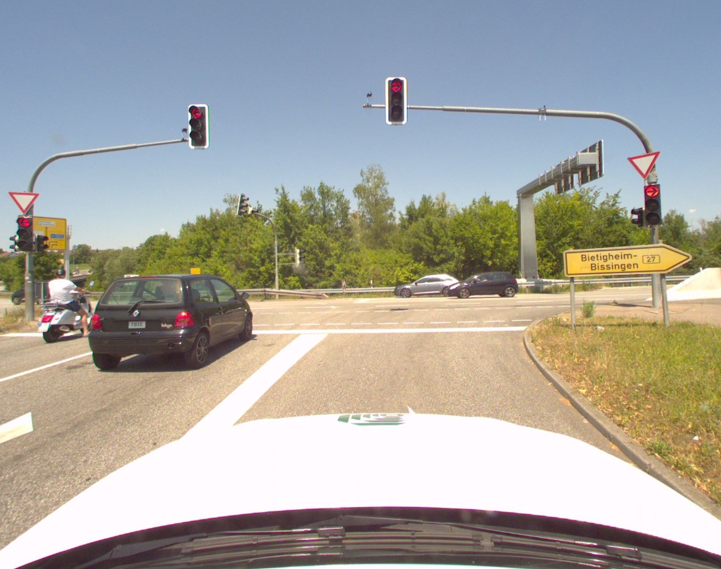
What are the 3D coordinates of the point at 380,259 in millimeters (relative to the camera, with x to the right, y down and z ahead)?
(1902, -2259, 37305)

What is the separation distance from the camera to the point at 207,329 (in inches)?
261

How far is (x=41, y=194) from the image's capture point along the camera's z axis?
544 inches

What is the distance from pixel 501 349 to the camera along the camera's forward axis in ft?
22.8

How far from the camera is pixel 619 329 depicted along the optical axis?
270 inches

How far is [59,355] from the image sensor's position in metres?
7.49

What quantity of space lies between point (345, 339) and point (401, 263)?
2698 centimetres

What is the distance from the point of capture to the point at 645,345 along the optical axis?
19.1 ft

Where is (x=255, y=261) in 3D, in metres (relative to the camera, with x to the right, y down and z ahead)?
(-9.77, -2.13, 37.96)

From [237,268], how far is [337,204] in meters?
12.4

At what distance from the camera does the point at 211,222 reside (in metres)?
49.7

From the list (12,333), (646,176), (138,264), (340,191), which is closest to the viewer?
(12,333)

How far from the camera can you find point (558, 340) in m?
6.93

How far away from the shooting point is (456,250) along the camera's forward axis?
32.3 metres

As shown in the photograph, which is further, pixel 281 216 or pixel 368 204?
pixel 368 204

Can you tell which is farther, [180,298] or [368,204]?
[368,204]

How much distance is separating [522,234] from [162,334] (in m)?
30.4

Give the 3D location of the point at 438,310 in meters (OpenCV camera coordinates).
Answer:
(2.64, 0.85, 13.79)

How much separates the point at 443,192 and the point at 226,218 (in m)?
33.4

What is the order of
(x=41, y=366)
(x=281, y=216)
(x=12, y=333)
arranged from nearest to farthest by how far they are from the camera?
(x=41, y=366) < (x=12, y=333) < (x=281, y=216)

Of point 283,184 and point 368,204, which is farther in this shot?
point 368,204

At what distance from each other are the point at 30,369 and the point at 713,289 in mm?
19697

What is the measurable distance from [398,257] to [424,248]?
358cm
